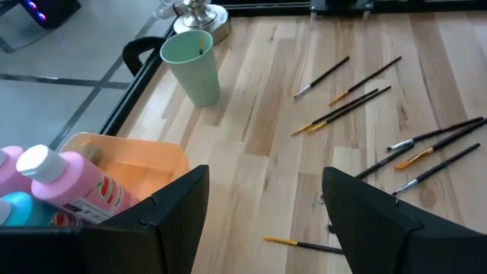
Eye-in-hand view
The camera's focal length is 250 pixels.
> how much left or right till im lined up with the tall pink bottle @ (71, 185)
Use cm.
16.5 cm to the left
> Looking at this frame, how far are the fingertips from the tall blue paint bottle @ (24, 211)? Use cm.
22.4 cm
> I need to line up with the thin dark paintbrush @ (337, 65). How far sideways? Use cm.
15.4 cm to the right
